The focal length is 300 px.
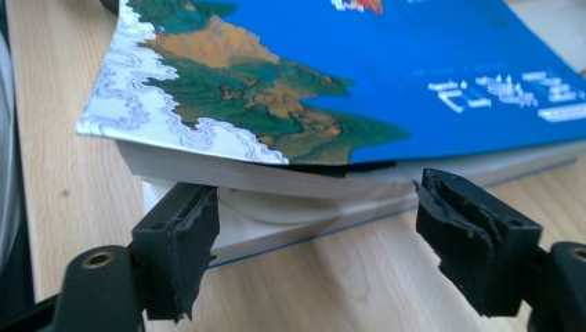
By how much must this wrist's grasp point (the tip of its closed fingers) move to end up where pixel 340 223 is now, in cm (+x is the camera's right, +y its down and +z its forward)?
(1.3, 1.8, 2.5)

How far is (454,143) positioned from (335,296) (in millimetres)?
78

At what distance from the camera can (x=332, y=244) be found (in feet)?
0.452

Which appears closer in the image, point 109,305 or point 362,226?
point 109,305

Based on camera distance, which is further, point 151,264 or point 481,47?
point 481,47

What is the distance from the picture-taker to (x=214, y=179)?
8.0 cm

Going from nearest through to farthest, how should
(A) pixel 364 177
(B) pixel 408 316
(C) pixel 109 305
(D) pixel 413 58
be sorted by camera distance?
(C) pixel 109 305
(A) pixel 364 177
(B) pixel 408 316
(D) pixel 413 58

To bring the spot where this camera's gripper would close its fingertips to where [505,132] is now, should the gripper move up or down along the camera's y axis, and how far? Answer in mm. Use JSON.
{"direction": "up", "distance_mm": 24}

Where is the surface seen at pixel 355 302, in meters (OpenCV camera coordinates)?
(0.027, 0.057, 0.127)

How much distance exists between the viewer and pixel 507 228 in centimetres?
6.4

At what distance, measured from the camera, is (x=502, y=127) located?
13.2 centimetres

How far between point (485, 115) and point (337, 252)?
0.302ft

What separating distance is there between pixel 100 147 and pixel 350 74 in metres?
0.127

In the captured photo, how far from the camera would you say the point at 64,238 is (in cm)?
12.7

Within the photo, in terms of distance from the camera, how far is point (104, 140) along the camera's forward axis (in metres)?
0.151

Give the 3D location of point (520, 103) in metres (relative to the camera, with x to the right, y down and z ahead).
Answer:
(0.110, -0.031, 0.143)

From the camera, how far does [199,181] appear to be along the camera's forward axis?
0.081 m

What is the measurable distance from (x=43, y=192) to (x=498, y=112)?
0.212 m

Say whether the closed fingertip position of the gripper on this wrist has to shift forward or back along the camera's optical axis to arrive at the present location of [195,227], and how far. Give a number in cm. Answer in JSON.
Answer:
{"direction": "back", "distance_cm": 3.9}

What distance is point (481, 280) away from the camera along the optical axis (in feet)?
0.226

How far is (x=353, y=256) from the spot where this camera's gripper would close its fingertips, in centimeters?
4.4

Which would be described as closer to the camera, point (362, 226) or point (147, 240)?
point (147, 240)

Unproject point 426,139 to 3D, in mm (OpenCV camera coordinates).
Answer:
(49, -10, 108)

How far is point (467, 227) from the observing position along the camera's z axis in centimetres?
7.3

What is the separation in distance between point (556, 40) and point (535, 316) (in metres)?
0.272

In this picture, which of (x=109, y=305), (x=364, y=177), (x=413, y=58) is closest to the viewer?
(x=109, y=305)

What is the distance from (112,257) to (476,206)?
84 millimetres
